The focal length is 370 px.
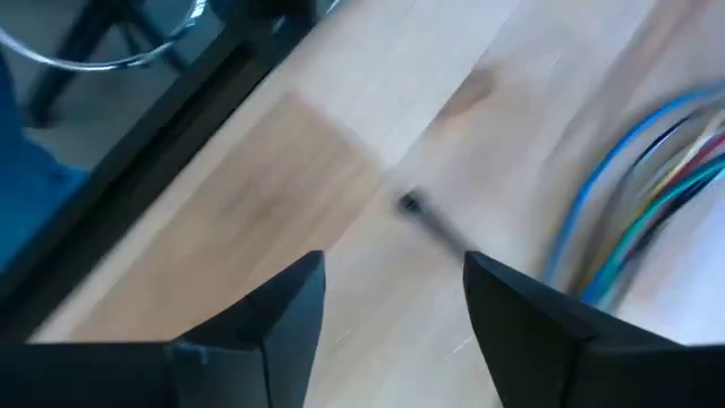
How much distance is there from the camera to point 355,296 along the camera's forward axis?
0.12 metres

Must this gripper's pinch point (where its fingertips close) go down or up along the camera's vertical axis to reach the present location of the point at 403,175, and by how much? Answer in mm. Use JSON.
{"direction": "up", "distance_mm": 29}

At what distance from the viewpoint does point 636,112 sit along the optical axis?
0.15 m

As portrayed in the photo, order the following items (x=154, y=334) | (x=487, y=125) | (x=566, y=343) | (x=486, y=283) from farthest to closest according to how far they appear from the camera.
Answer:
(x=487, y=125) → (x=154, y=334) → (x=486, y=283) → (x=566, y=343)

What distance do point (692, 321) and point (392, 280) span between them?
5.01 inches

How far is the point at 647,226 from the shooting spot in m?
0.14

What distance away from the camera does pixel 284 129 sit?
0.12 m

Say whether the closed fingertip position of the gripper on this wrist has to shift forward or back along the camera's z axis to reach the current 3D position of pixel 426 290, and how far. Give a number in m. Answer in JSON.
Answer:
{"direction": "forward", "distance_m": 0.019}

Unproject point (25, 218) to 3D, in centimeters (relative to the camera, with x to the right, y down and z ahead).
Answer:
(-9.7, 0.4, 10.5)

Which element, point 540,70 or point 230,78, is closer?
point 230,78

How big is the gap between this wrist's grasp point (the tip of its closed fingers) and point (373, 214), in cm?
2.3

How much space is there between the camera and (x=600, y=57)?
0.14 m

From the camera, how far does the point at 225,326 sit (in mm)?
61

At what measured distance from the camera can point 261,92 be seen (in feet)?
0.39

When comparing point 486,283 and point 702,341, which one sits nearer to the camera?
point 486,283

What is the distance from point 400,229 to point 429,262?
0.02 metres

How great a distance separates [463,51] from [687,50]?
10.0 cm

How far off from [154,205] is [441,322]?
101 mm

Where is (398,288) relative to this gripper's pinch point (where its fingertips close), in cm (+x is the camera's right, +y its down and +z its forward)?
(0.2, 1.0, 1.7)

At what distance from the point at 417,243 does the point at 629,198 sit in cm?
8.9

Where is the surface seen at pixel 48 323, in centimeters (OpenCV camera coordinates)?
(-9.1, 3.4, 10.5)

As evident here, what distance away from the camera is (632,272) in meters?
0.14

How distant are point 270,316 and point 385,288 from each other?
2.59 inches

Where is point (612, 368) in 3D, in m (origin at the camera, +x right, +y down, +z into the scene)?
(0.035, 0.023, 0.052)

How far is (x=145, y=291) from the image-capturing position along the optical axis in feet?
0.36

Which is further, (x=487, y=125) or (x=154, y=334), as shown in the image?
(x=487, y=125)

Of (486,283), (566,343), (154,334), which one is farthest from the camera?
(154,334)
